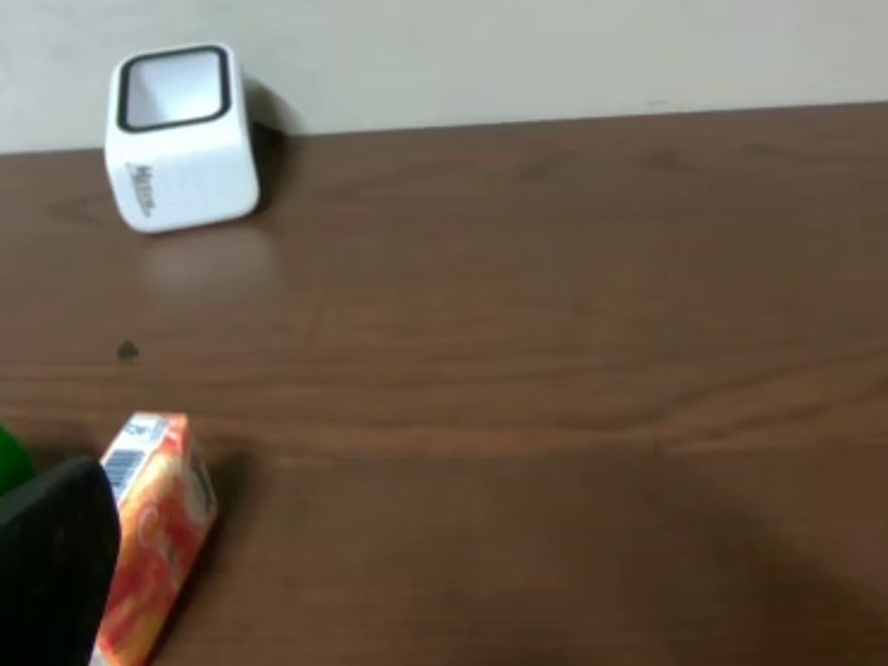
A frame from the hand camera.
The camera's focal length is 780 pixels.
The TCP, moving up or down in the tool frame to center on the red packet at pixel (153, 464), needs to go 10.4 cm down.
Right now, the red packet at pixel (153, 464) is 20.1 cm from the gripper tips.
